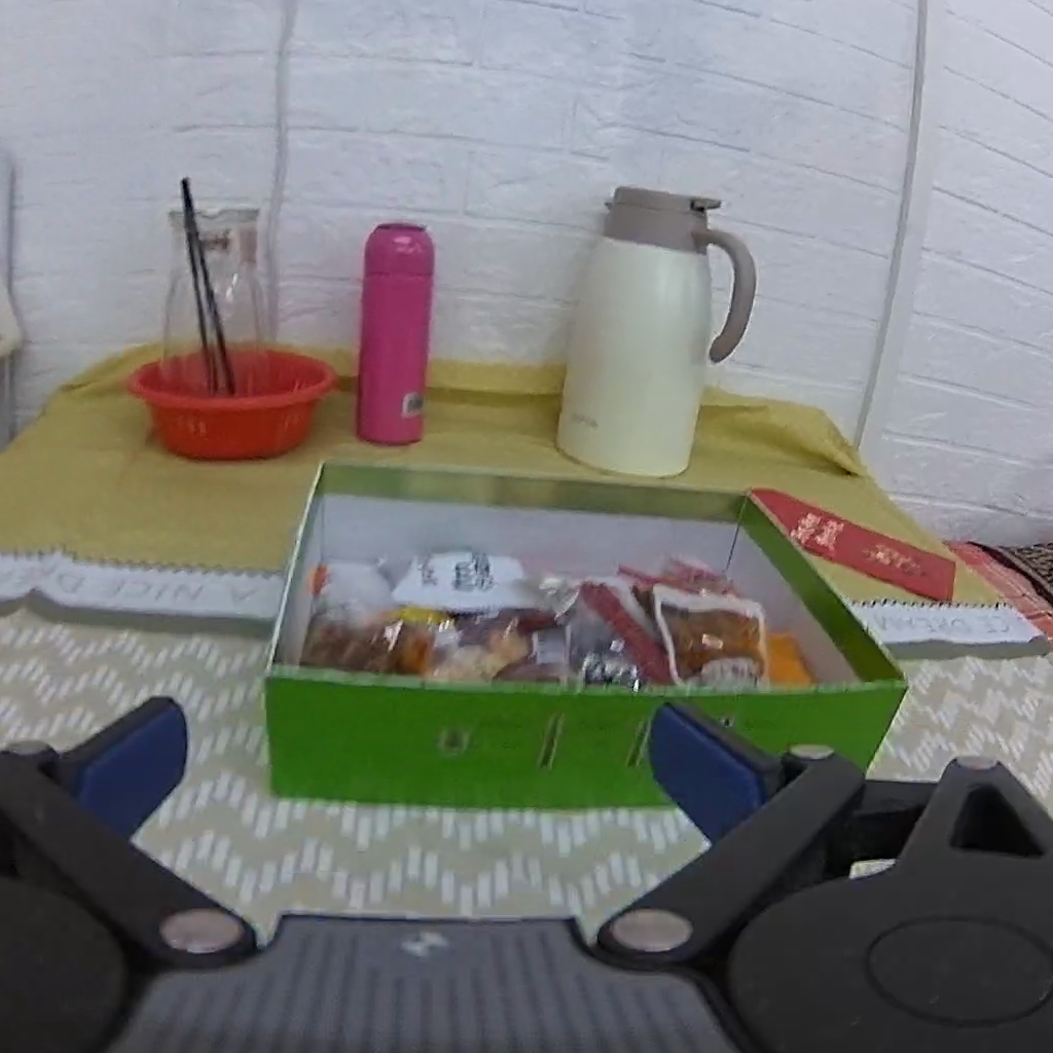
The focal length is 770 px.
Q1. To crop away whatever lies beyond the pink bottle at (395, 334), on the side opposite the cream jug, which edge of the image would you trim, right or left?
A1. Left

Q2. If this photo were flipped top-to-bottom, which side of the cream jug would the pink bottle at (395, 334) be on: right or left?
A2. Left

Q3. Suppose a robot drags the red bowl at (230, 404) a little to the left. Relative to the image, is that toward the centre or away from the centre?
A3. Away from the centre

